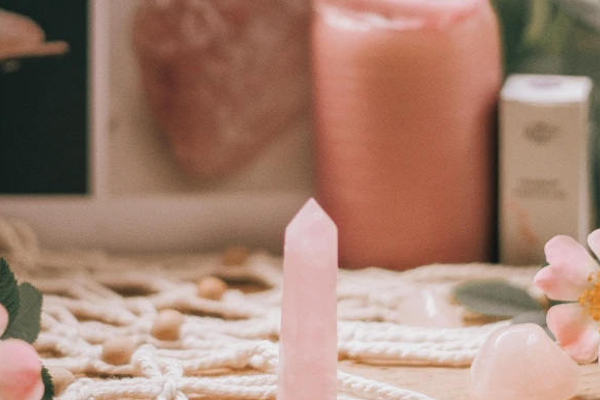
how wide would u say the white cardboard box is
Maybe 4 cm.
What length does the white cardboard box have?
Around 9 cm, longest side.
How far is the pink crystal at (309, 323) from where the picture was taken?
The depth is 45 cm.
Compare the depth of the white cardboard box and the rose quartz heart at (521, 373); which is closer to the camera?
The nearer one is the rose quartz heart.
